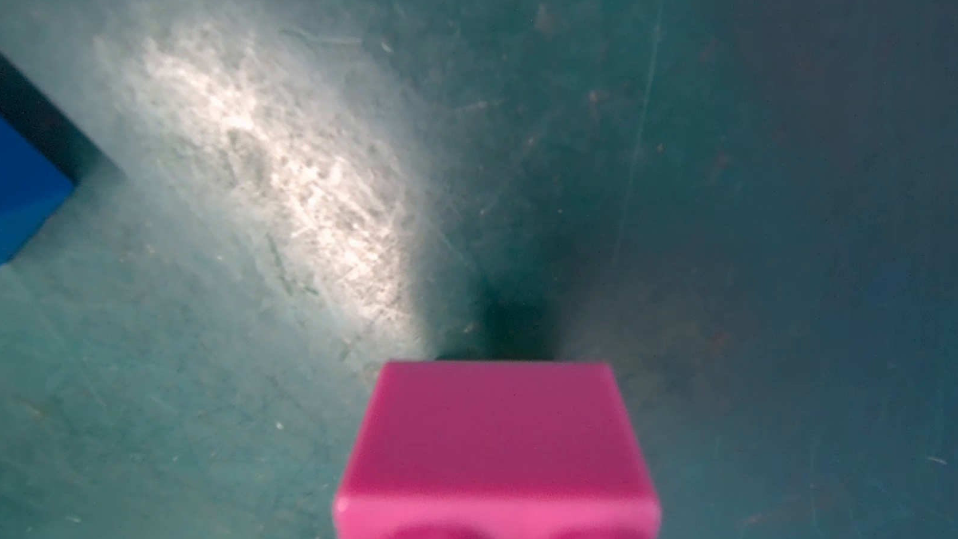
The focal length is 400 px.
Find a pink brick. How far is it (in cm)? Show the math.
Location: (467, 488)
Edge pixels: (339, 489), (653, 489)
Span in pixels = 653 - 339 = 314 px
Physical span ≈ 4.4 cm
Depth = focal length * physical span / span in pixels = 400 * 4.4 / 314 = 5.6 cm
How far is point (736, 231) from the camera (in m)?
0.092
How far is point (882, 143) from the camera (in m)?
0.084
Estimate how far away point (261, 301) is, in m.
0.099
